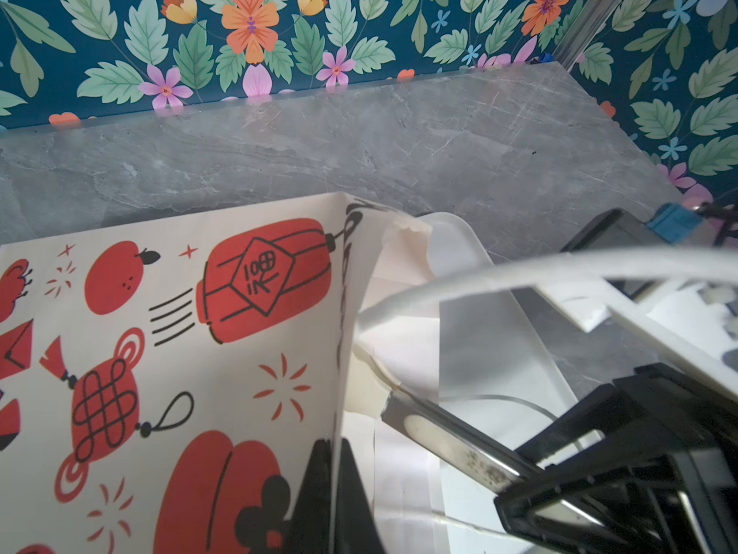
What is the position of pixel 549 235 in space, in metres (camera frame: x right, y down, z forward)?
(0.227, -0.050, 0.427)

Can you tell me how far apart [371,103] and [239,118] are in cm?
19.5

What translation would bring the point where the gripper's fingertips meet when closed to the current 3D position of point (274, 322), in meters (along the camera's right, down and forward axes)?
(-0.043, -0.028, 0.078)

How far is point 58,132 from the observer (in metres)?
0.332

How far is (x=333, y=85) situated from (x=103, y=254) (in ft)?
1.355

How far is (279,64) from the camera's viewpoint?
1.415 ft

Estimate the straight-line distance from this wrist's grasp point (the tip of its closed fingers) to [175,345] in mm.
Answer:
132

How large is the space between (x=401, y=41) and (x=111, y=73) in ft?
1.321

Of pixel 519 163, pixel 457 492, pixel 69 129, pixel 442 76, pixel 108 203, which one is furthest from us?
pixel 442 76

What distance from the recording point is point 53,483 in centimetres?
15.1

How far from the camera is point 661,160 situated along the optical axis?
58.8cm

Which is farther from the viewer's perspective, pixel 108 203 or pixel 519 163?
pixel 519 163

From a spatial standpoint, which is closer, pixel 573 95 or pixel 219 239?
pixel 219 239

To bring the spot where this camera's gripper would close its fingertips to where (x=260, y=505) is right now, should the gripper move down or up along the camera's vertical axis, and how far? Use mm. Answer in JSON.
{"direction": "down", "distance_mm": 43}

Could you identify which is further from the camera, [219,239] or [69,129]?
[69,129]

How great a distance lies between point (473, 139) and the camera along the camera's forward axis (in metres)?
0.481

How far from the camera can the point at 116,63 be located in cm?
34.1

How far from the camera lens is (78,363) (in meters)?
0.175

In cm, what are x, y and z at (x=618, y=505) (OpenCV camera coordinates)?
(10.7, 9.3, 14.6)

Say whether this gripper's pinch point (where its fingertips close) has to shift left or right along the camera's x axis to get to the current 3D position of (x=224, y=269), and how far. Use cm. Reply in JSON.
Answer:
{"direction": "left", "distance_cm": 8.2}

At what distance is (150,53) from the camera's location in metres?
0.350

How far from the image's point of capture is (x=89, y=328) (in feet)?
0.605

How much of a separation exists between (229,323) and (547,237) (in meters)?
0.403

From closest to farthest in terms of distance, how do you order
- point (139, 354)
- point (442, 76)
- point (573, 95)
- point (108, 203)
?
point (139, 354), point (108, 203), point (442, 76), point (573, 95)

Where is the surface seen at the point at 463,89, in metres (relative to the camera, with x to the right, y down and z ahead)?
(0.149, -0.286, 0.530)

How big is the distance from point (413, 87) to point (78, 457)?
565 mm

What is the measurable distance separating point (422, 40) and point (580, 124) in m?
0.287
